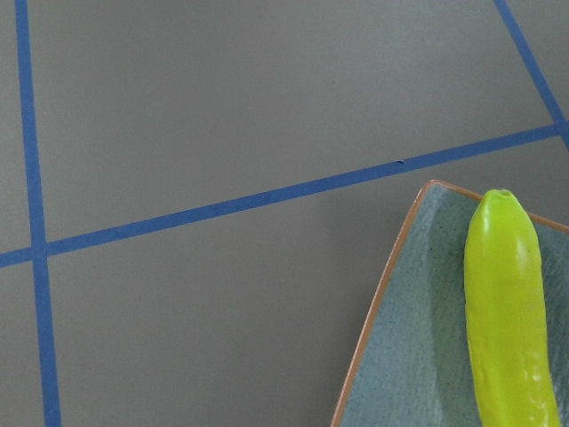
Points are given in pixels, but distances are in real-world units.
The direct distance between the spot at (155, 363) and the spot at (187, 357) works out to 21 millimeters.
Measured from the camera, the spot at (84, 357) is 274 millimeters away.
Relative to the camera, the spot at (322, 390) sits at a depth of 270 millimeters.
